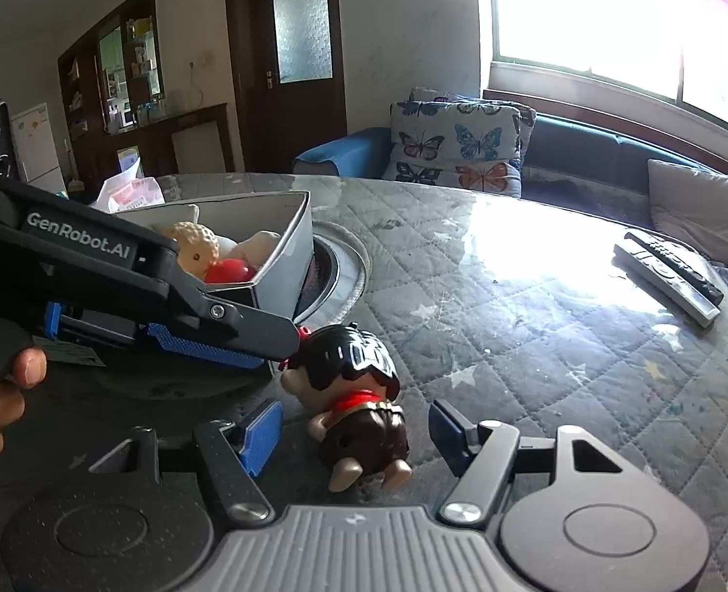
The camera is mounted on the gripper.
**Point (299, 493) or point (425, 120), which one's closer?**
Point (299, 493), it seems.

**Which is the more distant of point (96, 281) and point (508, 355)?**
The farther one is point (508, 355).

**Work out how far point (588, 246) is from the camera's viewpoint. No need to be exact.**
About 15 inches from the camera.

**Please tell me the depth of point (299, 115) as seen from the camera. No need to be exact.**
Roughly 89 inches.

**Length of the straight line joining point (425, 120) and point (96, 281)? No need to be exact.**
roughly 65 inches

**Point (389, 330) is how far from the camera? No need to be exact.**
The depth is 11 inches.

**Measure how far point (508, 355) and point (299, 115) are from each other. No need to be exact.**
Looks like 97 inches.

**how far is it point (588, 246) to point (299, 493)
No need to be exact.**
roughly 16 inches

